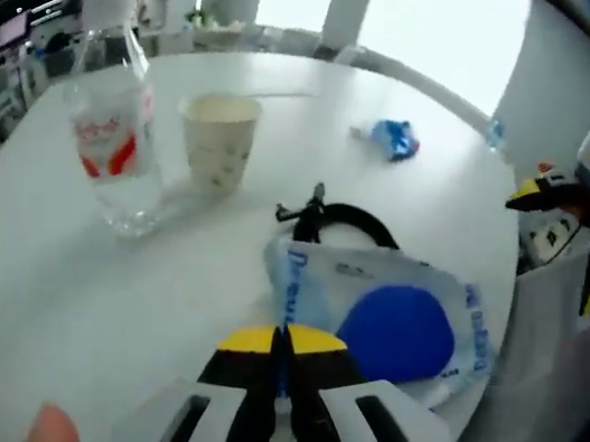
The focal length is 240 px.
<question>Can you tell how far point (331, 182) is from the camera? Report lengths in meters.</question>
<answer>0.274m</answer>
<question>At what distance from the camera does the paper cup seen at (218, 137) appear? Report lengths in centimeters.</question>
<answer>16.4cm</answer>
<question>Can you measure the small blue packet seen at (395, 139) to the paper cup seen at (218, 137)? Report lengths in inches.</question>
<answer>13.9in</answer>
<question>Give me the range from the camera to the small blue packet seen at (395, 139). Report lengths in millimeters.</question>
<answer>399mm</answer>
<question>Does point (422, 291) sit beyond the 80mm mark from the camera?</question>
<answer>yes</answer>
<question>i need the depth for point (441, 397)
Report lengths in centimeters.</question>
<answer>11.6cm</answer>
